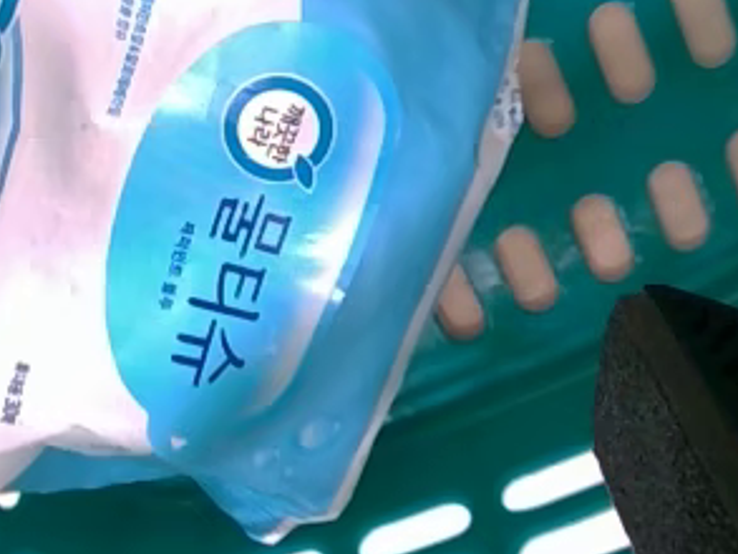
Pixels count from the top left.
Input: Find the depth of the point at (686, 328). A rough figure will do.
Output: Estimated at 11 cm.
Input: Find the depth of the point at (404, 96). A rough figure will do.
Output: Estimated at 17 cm.
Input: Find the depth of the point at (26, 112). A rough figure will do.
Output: Estimated at 16 cm.
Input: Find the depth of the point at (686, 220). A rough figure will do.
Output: Estimated at 22 cm.
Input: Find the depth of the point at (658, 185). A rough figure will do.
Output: Estimated at 22 cm.
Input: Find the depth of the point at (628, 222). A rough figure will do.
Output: Estimated at 22 cm.
